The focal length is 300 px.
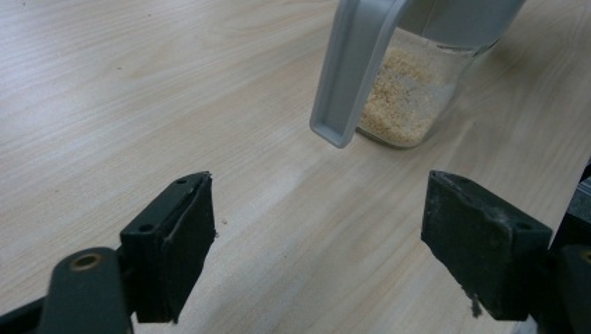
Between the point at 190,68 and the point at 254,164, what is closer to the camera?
the point at 254,164

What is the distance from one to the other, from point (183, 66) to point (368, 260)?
6.82 inches

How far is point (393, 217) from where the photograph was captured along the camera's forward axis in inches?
5.94

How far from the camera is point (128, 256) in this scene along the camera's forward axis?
0.214ft

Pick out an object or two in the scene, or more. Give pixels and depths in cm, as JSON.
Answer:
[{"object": "jar", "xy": [418, 77], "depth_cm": 14.1}]

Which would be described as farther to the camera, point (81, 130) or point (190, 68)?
point (190, 68)

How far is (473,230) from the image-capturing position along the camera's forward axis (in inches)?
2.88

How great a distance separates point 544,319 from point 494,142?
0.16 metres

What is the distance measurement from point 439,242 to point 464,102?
0.536ft

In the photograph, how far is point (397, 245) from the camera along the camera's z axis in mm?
142

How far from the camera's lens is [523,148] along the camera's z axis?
19.1cm

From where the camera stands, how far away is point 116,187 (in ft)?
0.48

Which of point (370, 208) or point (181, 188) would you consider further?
point (370, 208)

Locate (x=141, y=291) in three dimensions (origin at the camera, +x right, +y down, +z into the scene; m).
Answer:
(-0.034, 0.028, 0.066)

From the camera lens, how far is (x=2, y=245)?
12.4 centimetres

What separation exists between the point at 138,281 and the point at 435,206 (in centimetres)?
8.0

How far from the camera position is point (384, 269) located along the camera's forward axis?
0.440 feet

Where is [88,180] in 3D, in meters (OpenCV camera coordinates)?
(-0.101, 0.006, 0.146)
